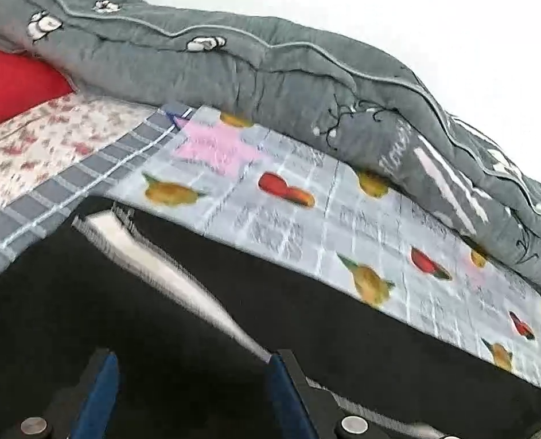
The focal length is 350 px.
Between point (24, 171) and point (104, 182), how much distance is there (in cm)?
9.5

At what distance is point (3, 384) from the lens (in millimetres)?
148

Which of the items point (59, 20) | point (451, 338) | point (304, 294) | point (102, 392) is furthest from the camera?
point (59, 20)

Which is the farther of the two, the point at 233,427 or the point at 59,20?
the point at 59,20

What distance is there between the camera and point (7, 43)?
46.0 cm

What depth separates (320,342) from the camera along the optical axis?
0.274 metres

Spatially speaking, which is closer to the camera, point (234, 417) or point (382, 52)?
point (234, 417)

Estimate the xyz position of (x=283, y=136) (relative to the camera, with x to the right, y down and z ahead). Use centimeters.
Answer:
(2.5, -13.5, 56.9)

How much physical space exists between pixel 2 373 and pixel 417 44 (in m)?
0.915

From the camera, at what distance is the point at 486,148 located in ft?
1.993

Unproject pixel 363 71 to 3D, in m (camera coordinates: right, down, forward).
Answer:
(0.174, -0.261, 0.574)

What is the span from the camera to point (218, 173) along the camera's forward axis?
0.454 m

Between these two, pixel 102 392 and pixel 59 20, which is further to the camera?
pixel 59 20

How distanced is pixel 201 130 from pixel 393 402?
435 mm

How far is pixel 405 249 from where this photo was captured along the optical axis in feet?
1.611

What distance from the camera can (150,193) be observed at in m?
0.361

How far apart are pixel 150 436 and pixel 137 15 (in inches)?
25.32

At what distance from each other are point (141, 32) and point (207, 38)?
0.116 m

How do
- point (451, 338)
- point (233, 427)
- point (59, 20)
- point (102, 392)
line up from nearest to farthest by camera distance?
1. point (102, 392)
2. point (233, 427)
3. point (451, 338)
4. point (59, 20)

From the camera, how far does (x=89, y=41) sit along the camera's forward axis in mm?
489

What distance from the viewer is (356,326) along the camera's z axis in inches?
11.98

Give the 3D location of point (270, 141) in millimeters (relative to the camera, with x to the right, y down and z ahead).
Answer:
(3, -122, 549)

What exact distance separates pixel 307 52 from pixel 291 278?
41.7 cm
